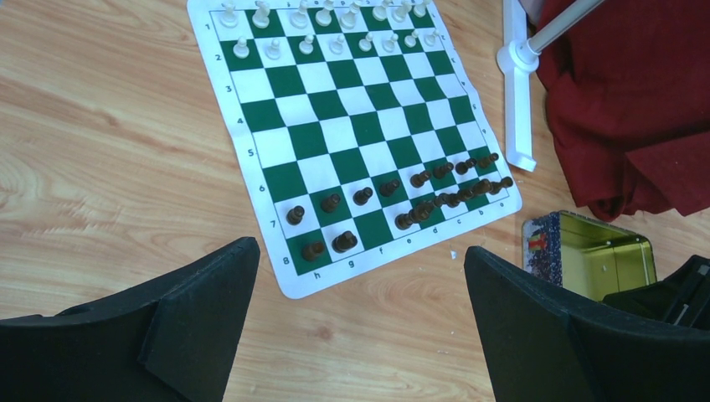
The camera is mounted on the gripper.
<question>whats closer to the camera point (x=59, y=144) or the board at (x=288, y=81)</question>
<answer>Point (x=59, y=144).</answer>
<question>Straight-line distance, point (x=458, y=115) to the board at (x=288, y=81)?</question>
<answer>22.4 cm.</answer>
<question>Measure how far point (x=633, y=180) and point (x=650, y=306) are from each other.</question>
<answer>15.2 cm.</answer>
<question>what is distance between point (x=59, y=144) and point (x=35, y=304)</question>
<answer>12.9 cm.</answer>
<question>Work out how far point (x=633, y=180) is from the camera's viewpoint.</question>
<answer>44.5 cm.</answer>
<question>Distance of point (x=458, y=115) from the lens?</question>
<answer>47.6 cm.</answer>
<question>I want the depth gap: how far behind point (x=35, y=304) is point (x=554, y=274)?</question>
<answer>14.1 cm.</answer>
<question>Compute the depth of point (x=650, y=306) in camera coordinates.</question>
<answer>40.2 cm.</answer>
